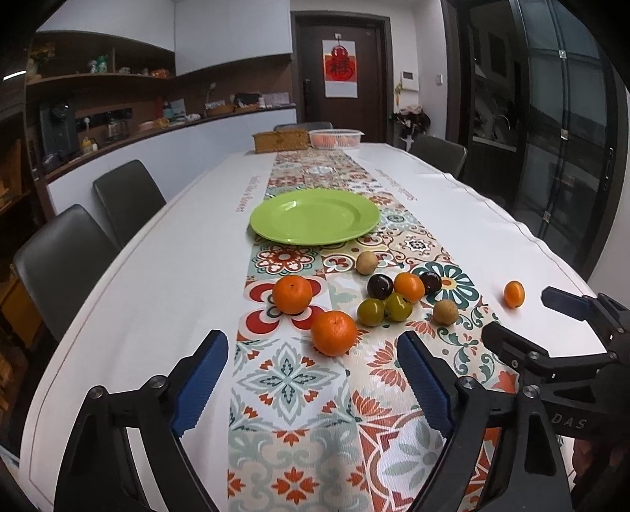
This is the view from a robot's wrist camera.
Which is farther away in this picture, pixel (x=154, y=154) or pixel (x=262, y=397)? pixel (x=154, y=154)
Would you say pixel (x=329, y=326) is behind pixel (x=404, y=211), depth-wise, from the camera's view? Write 1 for yes and 0 for no. 0
pixel (x=169, y=195) vs pixel (x=291, y=437), which is further away pixel (x=169, y=195)
